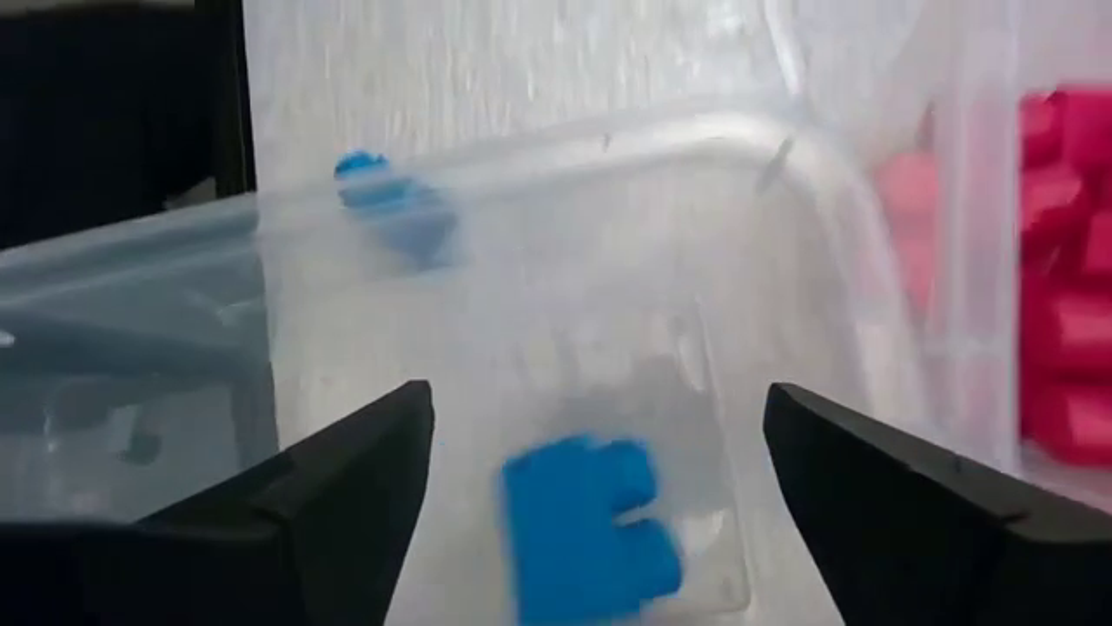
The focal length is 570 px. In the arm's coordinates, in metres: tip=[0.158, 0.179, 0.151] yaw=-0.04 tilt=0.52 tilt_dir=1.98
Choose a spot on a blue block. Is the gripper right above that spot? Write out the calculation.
Blue block: at (596, 566)
Where the gripper would land: (660, 388)
Error right in the picture ≈ -0.024 m
Error up in the picture ≈ -0.070 m
Picture right, in the arm's axes = (cos(yaw), sin(yaw)) = (cos(-0.04), sin(-0.04)) = (0.999, -0.040)
Picture up, in the arm's axes = (-sin(yaw), cos(yaw)) = (0.040, 0.999)
Move = error right × picture right + error up × picture up = -0.024 × (0.999, -0.040) + (-0.070) × (0.040, 0.999) = (-0.027, -0.069) m
New position = tip + move = (0.158, 0.179) + (-0.027, -0.069) = (0.131, 0.110) m
Distance to move = √((-0.027)² + (-0.069)²) = 0.074 m
Lined up (within 0.02 m)? 0.074 ≥ 0.02, so no
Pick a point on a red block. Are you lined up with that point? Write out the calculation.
Red block: at (1055, 202)
Where the gripper would land: (660, 388)
Error right in the picture ≈ 0.144 m
Error up in the picture ≈ 0.068 m
Picture right, in the arm's axes = (cos(yaw), sin(yaw)) = (cos(-0.04), sin(-0.04)) = (0.999, -0.040)
Picture up, in the arm's axes = (-sin(yaw), cos(yaw)) = (0.040, 0.999)
Move = error right × picture right + error up × picture up = 0.144 × (0.999, -0.040) + 0.068 × (0.040, 0.999) = (0.147, 0.062) m
New position = tip + move = (0.158, 0.179) + (0.147, 0.062) = (0.305, 0.241) m
Distance to move = √(0.147² + 0.062²) = 0.160 m
Lined up (within 0.02 m)? 0.160 ≥ 0.02, so no
